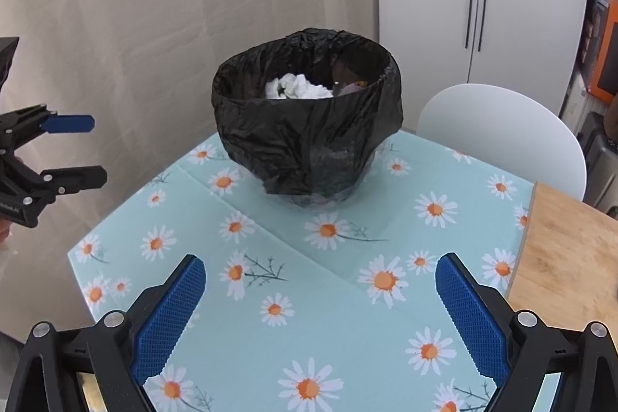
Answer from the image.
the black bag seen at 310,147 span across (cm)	21
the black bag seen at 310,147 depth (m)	0.31
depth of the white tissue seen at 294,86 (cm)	46
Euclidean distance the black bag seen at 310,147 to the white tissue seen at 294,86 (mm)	189
